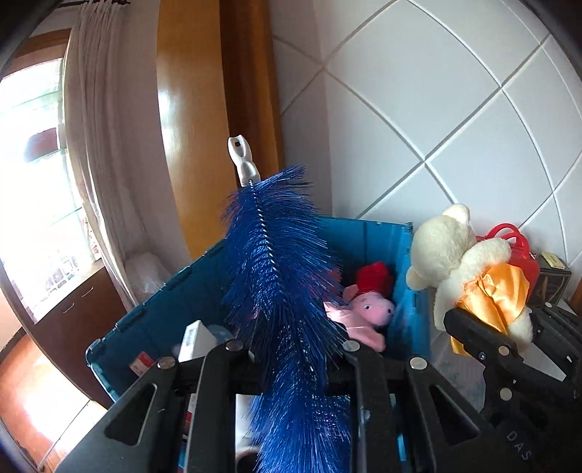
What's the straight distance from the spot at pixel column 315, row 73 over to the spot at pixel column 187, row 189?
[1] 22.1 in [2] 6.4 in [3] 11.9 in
1
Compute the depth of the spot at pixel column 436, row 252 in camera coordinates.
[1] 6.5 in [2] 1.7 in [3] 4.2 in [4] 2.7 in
3
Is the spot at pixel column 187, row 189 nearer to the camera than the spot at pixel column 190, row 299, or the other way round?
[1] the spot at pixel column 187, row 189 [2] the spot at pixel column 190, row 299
2
